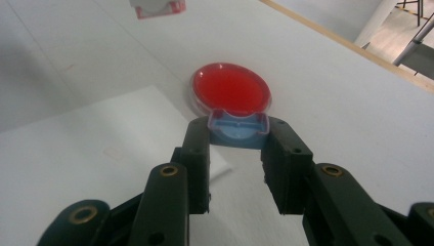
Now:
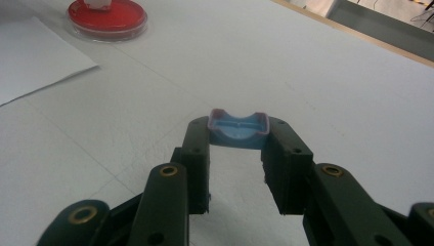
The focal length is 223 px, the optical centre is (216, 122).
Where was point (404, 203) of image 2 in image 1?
out of view
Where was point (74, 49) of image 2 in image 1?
hidden
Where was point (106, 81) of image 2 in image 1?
[240, 192]
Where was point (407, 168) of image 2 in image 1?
out of view
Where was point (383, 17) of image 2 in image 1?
out of view
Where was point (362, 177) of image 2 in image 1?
out of view
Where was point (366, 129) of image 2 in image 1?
out of view
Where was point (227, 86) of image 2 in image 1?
hidden
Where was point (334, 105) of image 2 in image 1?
out of view
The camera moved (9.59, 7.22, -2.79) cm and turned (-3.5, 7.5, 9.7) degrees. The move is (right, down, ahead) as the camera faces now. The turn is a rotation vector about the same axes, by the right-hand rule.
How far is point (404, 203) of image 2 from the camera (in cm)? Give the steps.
In image 1: out of view, so can't triangulate
Depth by eye ≈ 16.1 cm
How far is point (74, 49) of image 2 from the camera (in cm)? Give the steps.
In image 1: hidden, so can't triangulate
Depth by eye ≈ 20.7 cm
